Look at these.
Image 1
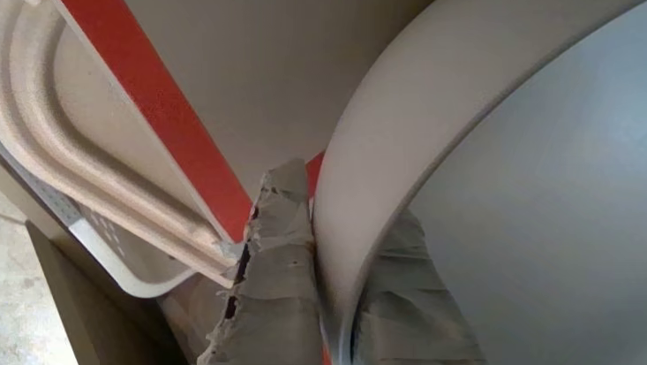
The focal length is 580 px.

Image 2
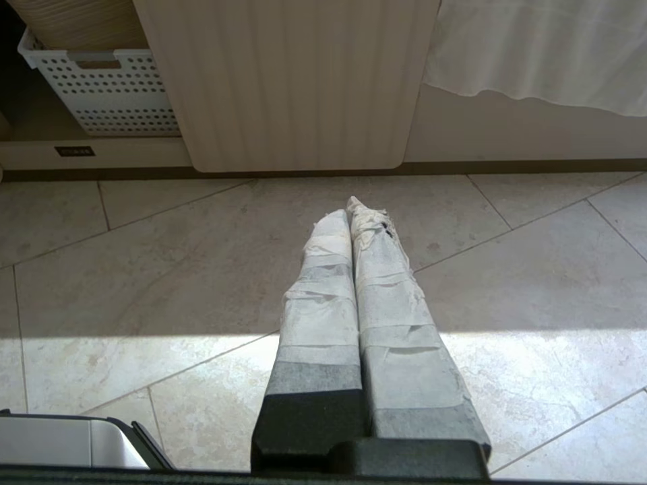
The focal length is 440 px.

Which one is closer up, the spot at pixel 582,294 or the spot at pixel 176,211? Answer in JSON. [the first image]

{"answer": "spot at pixel 582,294"}

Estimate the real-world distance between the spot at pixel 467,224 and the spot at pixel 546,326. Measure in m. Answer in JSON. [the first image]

{"answer_m": 0.042}

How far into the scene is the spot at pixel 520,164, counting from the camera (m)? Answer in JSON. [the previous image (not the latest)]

{"answer_m": 0.172}

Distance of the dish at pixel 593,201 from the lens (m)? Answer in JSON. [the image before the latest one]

{"answer_m": 0.173}

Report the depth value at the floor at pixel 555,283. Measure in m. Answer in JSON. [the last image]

{"answer_m": 0.810}

